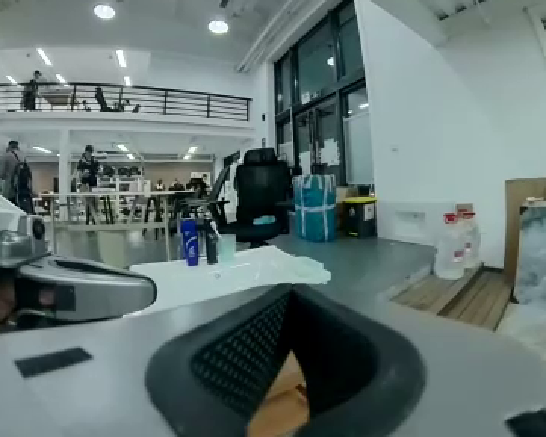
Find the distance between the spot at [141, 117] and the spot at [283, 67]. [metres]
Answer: 3.84 m
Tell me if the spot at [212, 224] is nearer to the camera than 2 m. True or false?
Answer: true
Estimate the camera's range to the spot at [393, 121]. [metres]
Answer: 2.54 m
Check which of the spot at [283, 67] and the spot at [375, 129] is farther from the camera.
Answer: the spot at [283, 67]
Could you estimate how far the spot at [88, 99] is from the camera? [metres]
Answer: 4.52 m
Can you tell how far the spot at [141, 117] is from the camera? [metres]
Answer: 4.75 m
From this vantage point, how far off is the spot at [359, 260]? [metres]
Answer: 2.16 m
